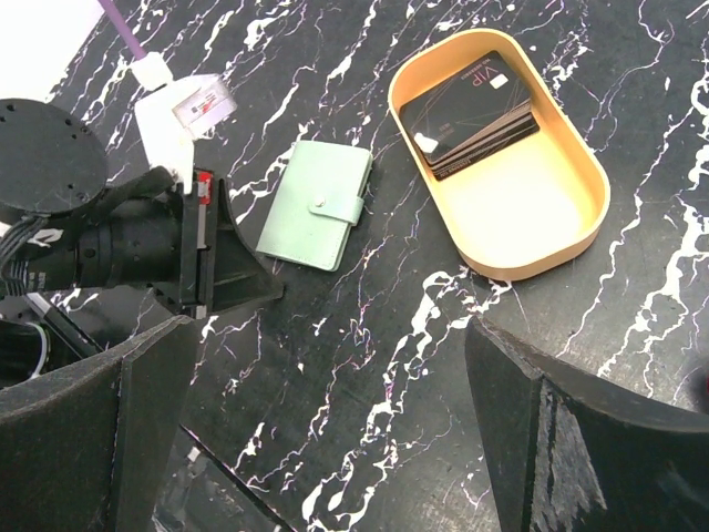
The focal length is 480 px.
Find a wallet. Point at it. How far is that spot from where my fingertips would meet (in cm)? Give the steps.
Where the fingertips would meet: at (327, 327), depth ~ 14.9 cm
Wallet: at (318, 198), depth ~ 39.6 cm
Forward = object depth - fingertip depth = 39.6 - 14.9 = 24.7 cm
Right of the fingertips ~ -2.1 cm
Down from the fingertips ~ -7.7 cm
Total distance = sqrt(forward**2 + right**2 + down**2) = sqrt(24.7**2 + (-2.1)**2 + (-7.7)**2) = 26.0 cm
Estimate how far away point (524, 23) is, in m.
0.396
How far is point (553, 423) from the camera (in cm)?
8.6
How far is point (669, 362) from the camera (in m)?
0.291
